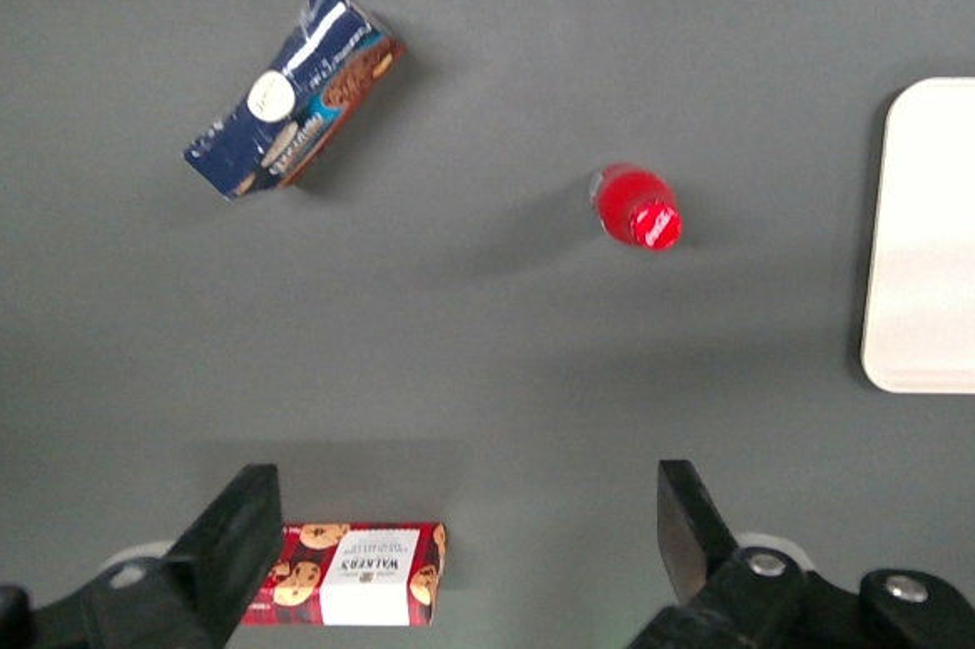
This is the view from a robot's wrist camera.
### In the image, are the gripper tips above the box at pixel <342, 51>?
no

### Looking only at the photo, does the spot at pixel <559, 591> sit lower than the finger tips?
yes

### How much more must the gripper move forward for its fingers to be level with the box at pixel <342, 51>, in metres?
~0.295 metres

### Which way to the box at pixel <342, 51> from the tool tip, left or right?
left

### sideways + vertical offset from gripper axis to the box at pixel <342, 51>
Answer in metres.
left by 0.099 metres / up by 0.142 metres

